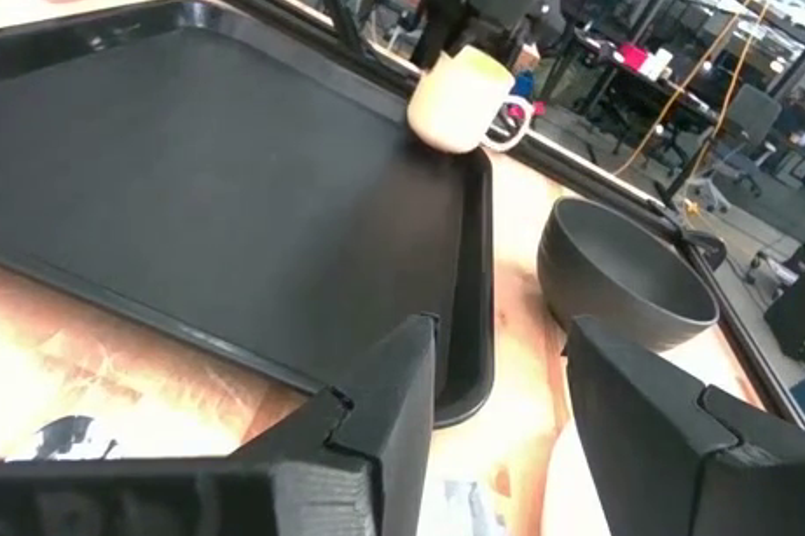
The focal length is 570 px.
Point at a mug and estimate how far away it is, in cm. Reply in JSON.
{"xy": [460, 95], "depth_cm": 54.5}
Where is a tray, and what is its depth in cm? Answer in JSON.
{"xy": [154, 156], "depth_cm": 36.9}
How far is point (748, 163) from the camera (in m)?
4.202
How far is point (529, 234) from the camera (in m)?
0.578
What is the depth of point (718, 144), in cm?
418.9
